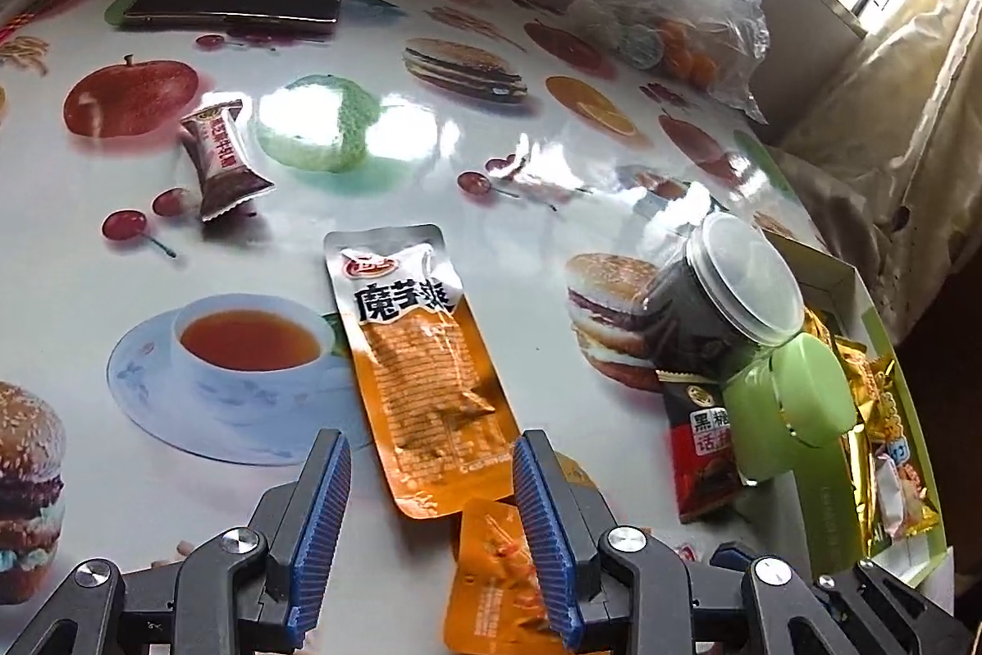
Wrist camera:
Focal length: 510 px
Zoomed in at the bottom of this image and scrolling up, which of the long orange pouch or the small brown candy located at (224, 159) comes into view first?
[A] the long orange pouch
[B] the small brown candy
Answer: A
Suppose the small brown candy located at (224, 159) moved straight down the image without any sideways drift. Would it end up in the right half of the frame?
[A] no
[B] yes
Answer: A
Sweeping the long orange pouch farther from the small brown candy located at (224, 159): fingers go on which side of the long orange pouch, left or right, in the camera view?
[A] right
[B] left
Answer: B
If you index the photo as a matrix with rows counted from the top, does the long orange pouch sit in an earlier row than the small brown candy located at (224, 159)?
[A] no
[B] yes
Answer: A
